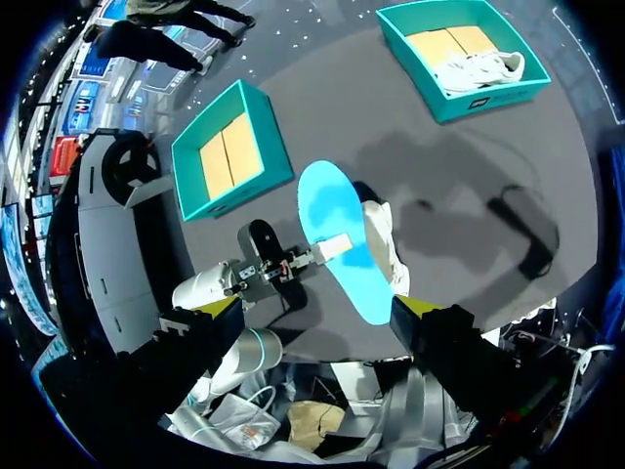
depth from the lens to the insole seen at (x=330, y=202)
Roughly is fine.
283 millimetres
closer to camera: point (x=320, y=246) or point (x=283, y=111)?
point (x=320, y=246)
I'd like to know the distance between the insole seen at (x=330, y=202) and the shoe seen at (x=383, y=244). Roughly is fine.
191 millimetres
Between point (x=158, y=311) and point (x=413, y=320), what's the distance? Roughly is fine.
2740 millimetres
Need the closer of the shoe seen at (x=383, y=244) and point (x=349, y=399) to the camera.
the shoe seen at (x=383, y=244)
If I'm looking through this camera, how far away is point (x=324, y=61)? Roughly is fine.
477 millimetres
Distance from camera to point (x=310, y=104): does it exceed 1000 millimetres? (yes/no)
no
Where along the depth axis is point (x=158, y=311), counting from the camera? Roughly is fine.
1770 millimetres
